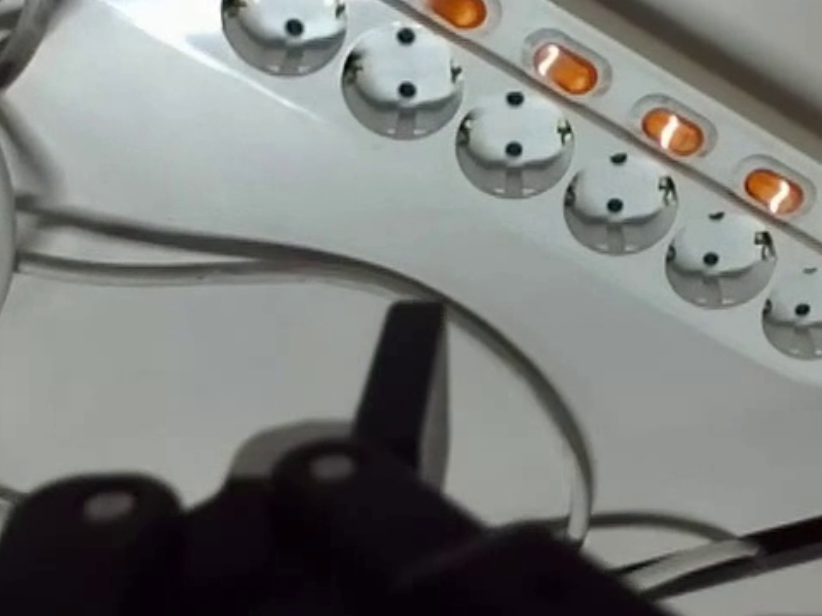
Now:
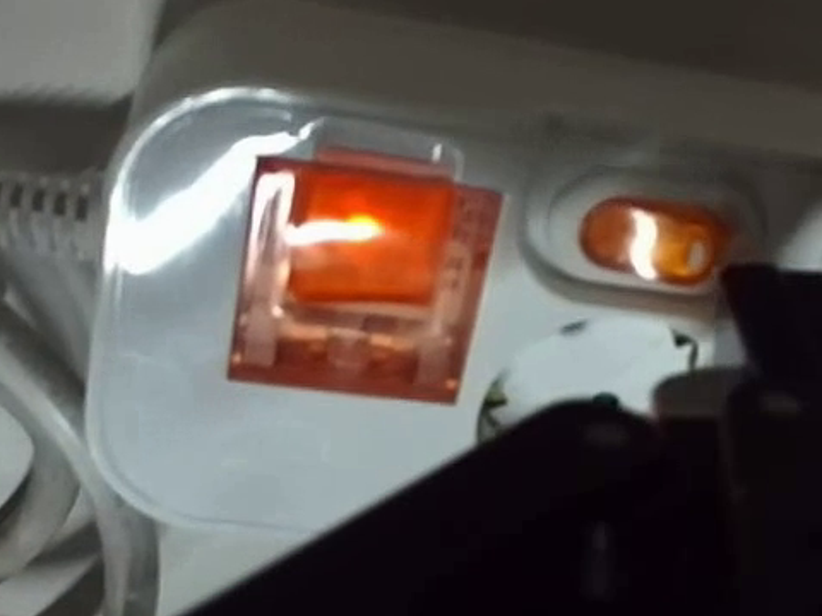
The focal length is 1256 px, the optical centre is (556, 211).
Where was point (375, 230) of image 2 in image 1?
out of view
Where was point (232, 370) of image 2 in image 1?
out of view
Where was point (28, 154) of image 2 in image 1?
out of view
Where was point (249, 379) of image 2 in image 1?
out of view
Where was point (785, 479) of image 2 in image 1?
on the gripper
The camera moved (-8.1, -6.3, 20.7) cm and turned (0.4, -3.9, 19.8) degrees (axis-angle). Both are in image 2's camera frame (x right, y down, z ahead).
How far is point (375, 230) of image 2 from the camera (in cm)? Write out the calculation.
In image 1: out of view, so can't triangulate
Depth by eye ≈ 17.1 cm
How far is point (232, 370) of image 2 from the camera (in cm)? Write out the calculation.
In image 1: out of view, so can't triangulate
Depth by eye ≈ 17.6 cm
